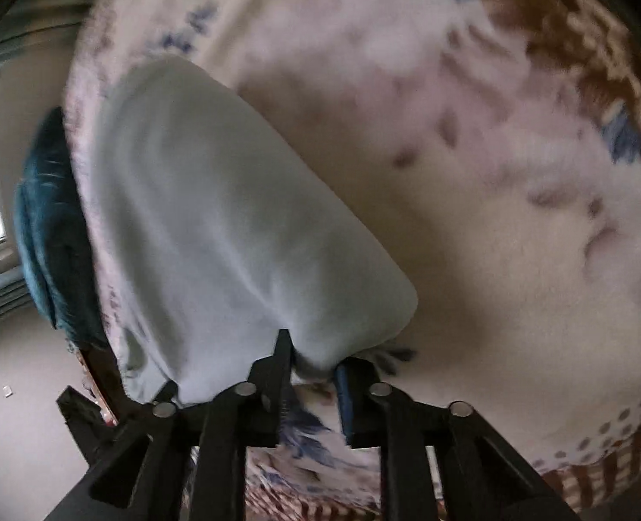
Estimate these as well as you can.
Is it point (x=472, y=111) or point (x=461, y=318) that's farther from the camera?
point (x=461, y=318)
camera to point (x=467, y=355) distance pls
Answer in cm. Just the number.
13.0
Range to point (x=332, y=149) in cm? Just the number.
13.6
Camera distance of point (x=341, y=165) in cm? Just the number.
13.7
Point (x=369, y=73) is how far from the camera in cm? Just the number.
11.1
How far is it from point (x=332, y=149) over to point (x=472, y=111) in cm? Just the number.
7.6
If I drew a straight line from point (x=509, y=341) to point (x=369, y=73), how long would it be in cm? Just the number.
15.8
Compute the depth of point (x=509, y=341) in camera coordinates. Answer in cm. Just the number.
11.5
